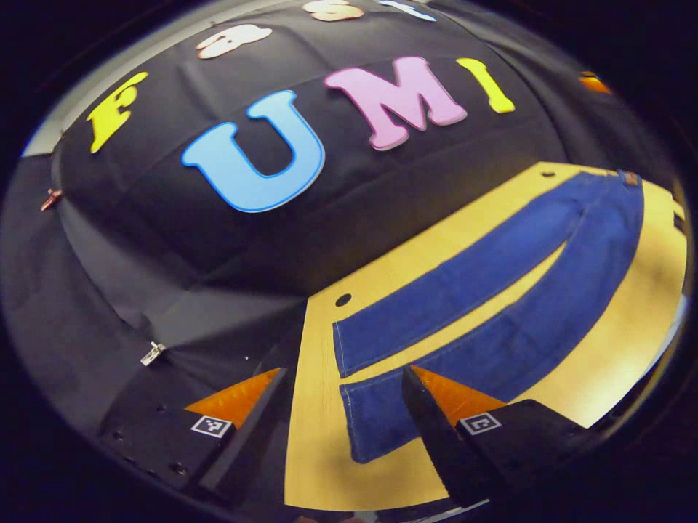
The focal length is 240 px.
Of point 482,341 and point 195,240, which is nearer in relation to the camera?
point 482,341

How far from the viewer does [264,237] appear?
626 mm

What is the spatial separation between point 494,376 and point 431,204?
1.968ft

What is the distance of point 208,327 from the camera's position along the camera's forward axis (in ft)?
2.13

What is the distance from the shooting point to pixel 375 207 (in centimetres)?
65.4

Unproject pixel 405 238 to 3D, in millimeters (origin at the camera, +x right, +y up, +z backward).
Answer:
(185, 85, -743)

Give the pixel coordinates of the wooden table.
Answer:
[315, 407]

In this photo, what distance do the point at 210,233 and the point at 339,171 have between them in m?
0.42

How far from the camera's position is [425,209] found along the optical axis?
69.2 cm

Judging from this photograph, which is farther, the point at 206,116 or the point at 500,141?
the point at 500,141

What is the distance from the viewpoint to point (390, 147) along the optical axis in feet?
1.89

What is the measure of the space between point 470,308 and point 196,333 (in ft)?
2.56

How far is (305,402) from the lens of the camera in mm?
340

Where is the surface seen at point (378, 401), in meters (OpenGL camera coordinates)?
(0.045, -0.232, -0.281)

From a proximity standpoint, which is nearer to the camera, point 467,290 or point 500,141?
point 467,290

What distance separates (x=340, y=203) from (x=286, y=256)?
0.775 feet

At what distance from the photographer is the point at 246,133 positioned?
50.1 centimetres

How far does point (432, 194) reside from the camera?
667mm
